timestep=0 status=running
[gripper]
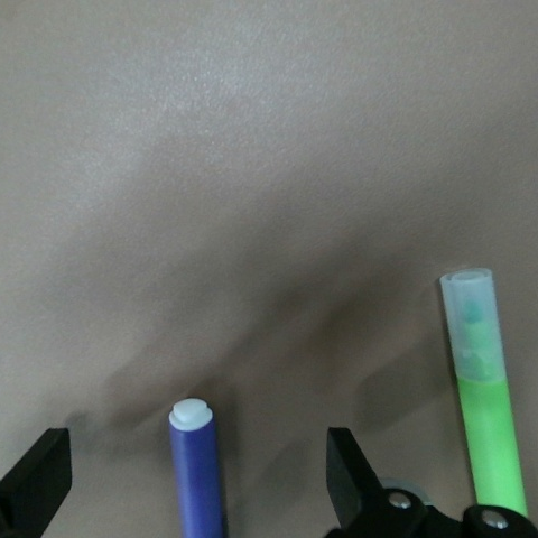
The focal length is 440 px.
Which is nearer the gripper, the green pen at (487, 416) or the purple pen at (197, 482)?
the purple pen

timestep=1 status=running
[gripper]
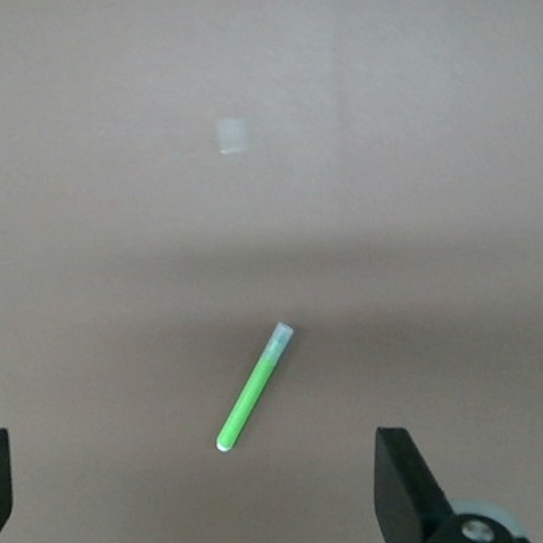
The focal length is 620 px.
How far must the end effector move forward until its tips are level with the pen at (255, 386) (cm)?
about 38.5 cm

